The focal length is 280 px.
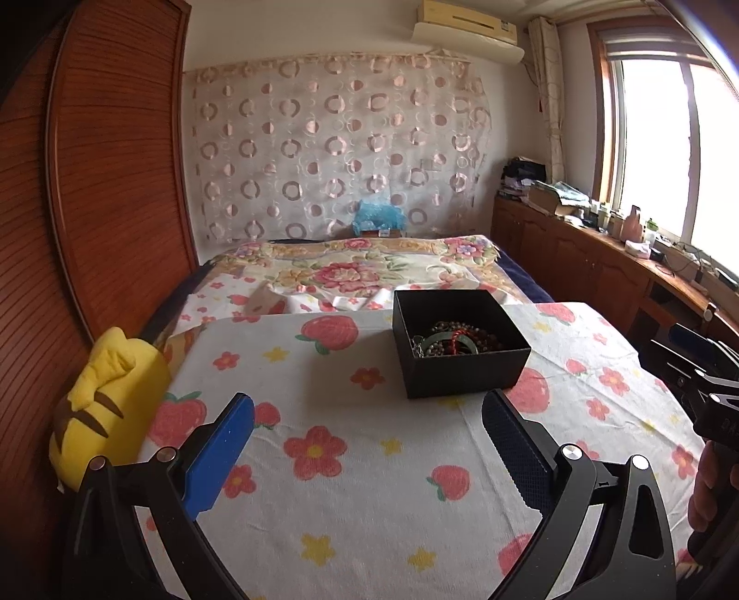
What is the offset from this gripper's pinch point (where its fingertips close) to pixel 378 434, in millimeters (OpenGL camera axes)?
(9, -75, -112)

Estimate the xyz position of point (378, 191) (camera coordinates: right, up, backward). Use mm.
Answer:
(76, 924, -2012)

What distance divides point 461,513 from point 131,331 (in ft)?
3.213

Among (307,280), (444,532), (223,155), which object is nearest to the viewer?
(444,532)

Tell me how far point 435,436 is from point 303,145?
2047mm

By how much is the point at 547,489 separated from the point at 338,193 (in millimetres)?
2145

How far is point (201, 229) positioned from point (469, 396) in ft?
7.579

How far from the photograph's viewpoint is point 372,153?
1.839m

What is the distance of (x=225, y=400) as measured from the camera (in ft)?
0.876

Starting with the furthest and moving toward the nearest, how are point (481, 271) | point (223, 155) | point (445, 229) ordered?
point (445, 229) > point (223, 155) > point (481, 271)

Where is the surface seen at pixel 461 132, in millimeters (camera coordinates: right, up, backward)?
(700, 1374, -1747)

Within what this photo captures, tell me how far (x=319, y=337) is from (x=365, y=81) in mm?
2034

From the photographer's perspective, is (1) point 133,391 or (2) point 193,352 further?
(1) point 133,391

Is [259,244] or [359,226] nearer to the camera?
[259,244]

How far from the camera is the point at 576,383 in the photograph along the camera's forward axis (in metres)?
0.278

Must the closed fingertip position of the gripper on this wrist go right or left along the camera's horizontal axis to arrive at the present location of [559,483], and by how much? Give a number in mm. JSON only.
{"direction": "right", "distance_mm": 52}

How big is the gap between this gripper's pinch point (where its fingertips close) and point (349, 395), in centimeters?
16.0

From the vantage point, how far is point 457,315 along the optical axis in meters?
0.368

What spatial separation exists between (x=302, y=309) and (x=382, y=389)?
0.515 meters

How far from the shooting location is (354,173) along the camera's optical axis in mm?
1902

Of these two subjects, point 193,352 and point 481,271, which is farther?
point 481,271

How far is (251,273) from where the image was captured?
111.6 centimetres

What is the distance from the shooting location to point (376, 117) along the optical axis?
1679mm

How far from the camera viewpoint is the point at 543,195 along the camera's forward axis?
4.885ft

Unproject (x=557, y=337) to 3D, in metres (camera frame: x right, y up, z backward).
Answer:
(0.283, -0.035, -0.359)

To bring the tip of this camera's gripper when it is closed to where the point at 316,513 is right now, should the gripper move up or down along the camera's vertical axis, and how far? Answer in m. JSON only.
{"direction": "down", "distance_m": 0.117}

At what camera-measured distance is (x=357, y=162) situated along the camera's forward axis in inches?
73.18
